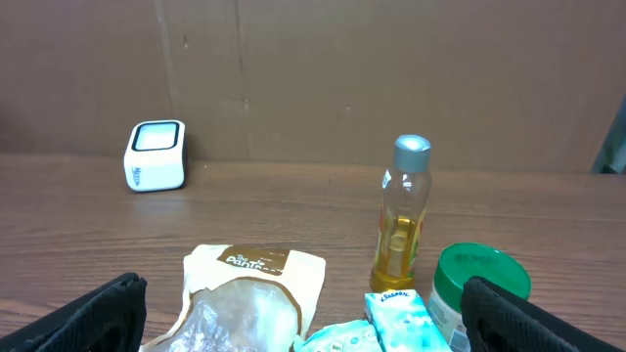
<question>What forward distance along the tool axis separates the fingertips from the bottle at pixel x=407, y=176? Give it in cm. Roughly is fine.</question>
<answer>18 centimetres</answer>
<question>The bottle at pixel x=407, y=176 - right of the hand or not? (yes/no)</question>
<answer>yes</answer>
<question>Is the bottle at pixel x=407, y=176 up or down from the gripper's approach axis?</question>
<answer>down</answer>
